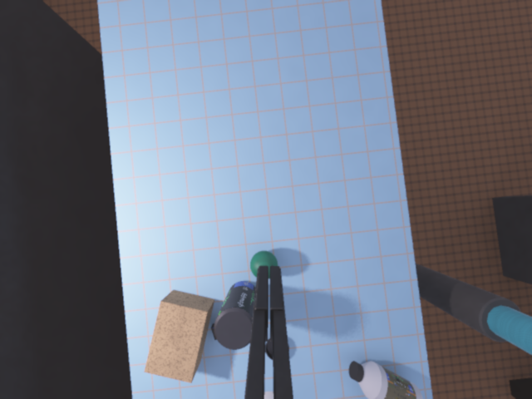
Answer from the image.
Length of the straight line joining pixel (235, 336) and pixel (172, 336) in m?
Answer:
0.15
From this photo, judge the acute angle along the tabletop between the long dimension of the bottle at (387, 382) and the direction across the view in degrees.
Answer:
28
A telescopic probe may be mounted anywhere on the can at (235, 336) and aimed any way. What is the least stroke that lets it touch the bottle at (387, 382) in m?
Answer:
0.23
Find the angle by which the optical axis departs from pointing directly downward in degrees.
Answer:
2
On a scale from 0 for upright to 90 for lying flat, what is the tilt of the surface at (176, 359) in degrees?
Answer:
90
